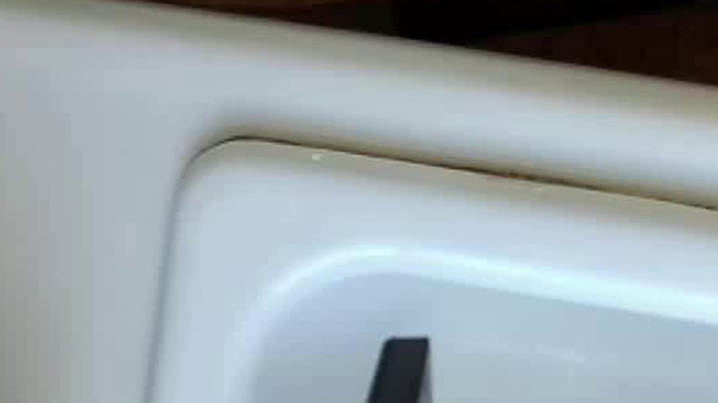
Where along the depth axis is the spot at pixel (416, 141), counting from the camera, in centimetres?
Around 41.2 cm.
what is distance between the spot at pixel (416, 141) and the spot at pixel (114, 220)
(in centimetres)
Around 13.4 cm.
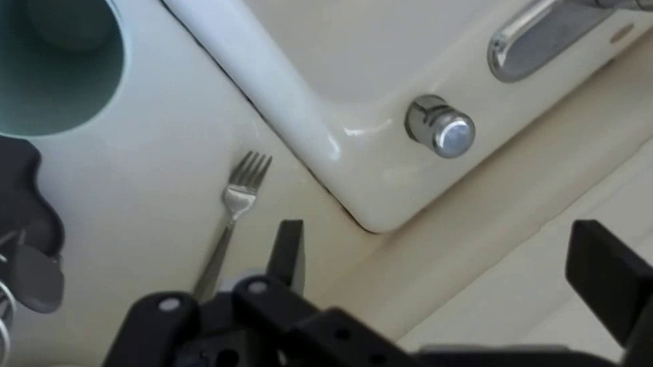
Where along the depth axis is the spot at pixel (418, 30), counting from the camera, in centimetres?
Around 41.2 cm.
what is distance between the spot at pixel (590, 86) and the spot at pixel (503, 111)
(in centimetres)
Around 9.7 cm.
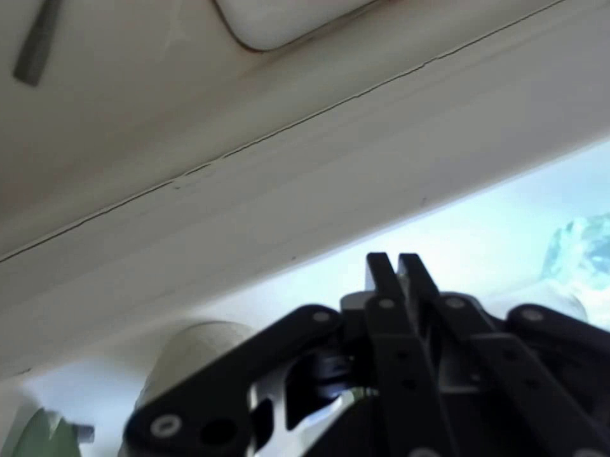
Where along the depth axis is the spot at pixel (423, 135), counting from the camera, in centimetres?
Around 27.5 cm.
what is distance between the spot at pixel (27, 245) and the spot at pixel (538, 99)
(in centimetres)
Around 39.6 cm.
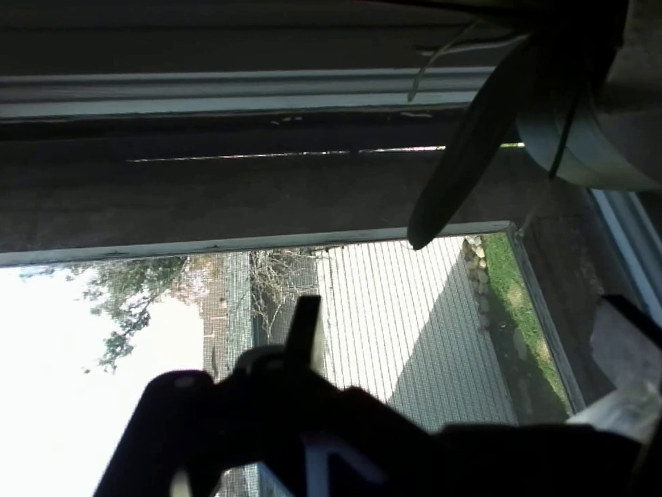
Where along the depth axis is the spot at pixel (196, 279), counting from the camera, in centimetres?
Around 28.0 cm.
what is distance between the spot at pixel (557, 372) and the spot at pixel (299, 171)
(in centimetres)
Around 18.2 cm.
